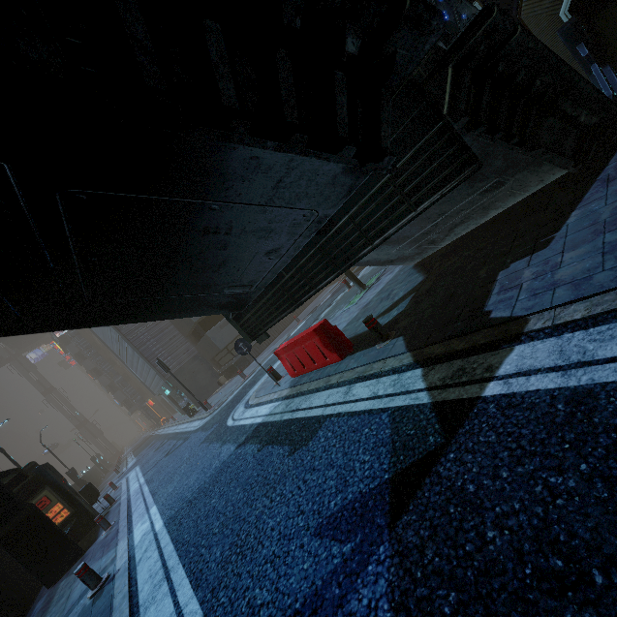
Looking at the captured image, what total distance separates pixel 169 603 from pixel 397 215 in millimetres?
5484

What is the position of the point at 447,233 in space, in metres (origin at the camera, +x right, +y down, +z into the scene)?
(3.45, -1.86, 7.67)

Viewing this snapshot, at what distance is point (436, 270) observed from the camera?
7.14 m

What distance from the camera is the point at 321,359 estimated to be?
7332 mm

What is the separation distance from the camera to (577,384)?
2.32 m

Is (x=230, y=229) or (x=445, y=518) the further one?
(x=230, y=229)

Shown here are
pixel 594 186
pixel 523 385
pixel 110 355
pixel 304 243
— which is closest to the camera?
pixel 523 385

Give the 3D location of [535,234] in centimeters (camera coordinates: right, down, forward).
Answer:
(355, -116, 485)

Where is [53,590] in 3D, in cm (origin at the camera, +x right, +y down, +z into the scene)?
(-757, 836, 922)

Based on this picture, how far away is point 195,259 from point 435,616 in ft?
12.0

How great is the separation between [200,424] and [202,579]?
12.0 metres

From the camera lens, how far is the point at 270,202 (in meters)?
2.98

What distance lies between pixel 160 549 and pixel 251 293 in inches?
198

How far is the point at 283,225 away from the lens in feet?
11.3

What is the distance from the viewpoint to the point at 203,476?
7.52 m

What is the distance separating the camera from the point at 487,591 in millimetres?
1703

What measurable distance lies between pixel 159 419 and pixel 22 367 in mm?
41078

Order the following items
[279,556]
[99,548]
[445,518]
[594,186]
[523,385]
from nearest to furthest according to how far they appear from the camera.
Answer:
[445,518], [523,385], [279,556], [594,186], [99,548]

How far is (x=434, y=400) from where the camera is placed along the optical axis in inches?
134

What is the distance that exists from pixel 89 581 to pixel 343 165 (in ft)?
29.8

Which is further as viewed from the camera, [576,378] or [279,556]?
[279,556]

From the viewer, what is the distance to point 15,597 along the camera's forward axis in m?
9.44

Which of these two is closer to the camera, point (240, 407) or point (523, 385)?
point (523, 385)
